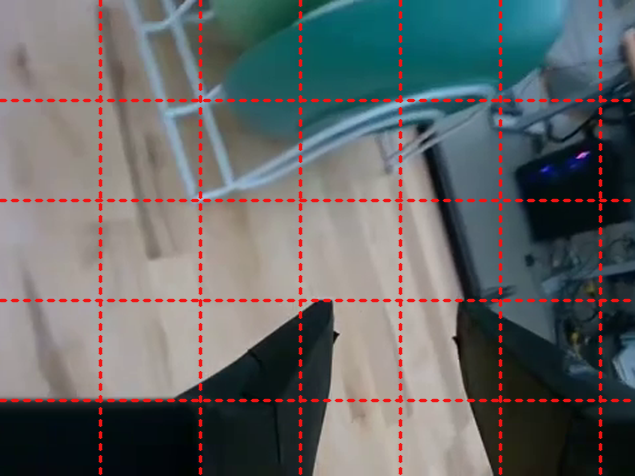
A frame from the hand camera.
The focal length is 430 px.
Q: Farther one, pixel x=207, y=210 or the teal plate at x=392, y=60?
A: Pixel x=207, y=210.
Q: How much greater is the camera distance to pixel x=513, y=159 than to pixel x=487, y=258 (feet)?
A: Approx. 1.5 ft.
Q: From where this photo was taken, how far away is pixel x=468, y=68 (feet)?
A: Approx. 0.8 ft.
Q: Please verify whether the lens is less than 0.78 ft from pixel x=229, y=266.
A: Nope.
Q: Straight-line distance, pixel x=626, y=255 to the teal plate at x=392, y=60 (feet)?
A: Approx. 8.9 ft.
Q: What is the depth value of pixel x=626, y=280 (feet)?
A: Approx. 8.5 ft.
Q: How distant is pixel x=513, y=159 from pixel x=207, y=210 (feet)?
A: Approx. 8.4 ft.
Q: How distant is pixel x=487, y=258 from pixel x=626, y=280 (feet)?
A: Approx. 4.2 ft.
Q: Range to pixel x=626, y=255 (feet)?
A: Approx. 7.6 ft.
